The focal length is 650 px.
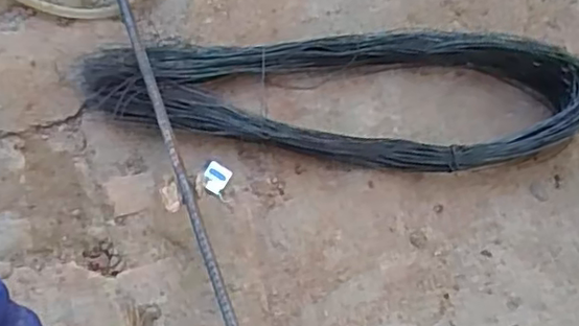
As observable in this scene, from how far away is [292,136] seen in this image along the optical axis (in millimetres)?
547

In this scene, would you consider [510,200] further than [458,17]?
No

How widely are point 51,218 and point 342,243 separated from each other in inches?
10.04

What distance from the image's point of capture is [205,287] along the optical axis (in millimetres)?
537

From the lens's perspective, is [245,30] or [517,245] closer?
[517,245]

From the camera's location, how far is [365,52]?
0.581 meters

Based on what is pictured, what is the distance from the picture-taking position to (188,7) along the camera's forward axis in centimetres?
63.5

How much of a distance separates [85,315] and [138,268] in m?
0.056

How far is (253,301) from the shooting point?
529 millimetres

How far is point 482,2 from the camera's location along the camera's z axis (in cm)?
62.0

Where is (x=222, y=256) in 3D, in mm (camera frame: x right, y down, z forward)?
(-56, 78, 540)

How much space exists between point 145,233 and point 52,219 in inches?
3.33

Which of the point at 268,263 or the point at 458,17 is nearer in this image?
the point at 268,263

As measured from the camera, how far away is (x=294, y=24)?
62.0 cm

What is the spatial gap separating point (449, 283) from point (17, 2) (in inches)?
18.79

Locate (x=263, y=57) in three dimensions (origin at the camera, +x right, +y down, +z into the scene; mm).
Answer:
(-23, -95, 585)

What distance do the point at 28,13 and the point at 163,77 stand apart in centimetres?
16.1

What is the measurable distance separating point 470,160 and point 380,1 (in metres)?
0.186

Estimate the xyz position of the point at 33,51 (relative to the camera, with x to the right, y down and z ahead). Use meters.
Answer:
(-0.240, -0.105, 0.608)

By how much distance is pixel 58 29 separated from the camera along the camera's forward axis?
2.038ft

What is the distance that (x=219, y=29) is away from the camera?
2.034ft
